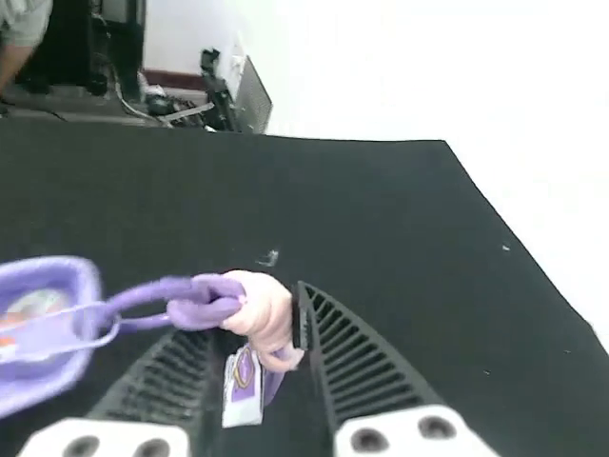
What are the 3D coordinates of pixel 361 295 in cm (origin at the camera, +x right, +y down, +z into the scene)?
(4.8, 5.7, 33.4)

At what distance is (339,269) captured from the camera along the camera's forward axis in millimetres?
345

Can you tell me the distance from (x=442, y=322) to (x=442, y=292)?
1.10 inches

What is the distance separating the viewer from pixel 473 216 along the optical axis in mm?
423

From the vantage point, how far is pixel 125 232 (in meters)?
0.320

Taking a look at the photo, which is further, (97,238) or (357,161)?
(357,161)

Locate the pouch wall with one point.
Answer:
(29, 319)

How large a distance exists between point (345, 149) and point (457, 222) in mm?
130

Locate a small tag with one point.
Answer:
(240, 382)

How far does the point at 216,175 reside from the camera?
1.238ft

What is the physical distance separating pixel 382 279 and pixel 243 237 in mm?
116

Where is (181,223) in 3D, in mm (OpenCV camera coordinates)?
(-92, 1, 337)

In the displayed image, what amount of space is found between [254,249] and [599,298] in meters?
0.330

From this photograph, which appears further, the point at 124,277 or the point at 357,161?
the point at 357,161

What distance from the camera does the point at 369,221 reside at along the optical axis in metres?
0.386

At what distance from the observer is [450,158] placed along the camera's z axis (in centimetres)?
47.5

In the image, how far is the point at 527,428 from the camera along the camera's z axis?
0.973ft

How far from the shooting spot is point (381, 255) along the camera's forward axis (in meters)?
0.364
